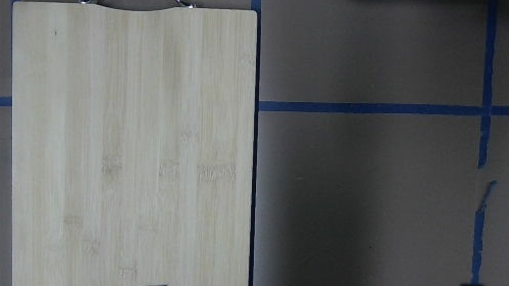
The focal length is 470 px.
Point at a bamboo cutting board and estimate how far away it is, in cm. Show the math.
Position in the image: (134, 167)
Edges: (12, 158), (252, 163)
Apparent span = sqrt((252 - 12)**2 + (163 - 158)**2) = 240 px
Physical span ~ 23.8 cm
Depth = focal length * physical span / apparent span = 470 * 23.8 / 240 = 46.6 cm
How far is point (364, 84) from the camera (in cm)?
48.2
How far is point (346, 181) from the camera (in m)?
0.489
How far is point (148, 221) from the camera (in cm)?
47.5
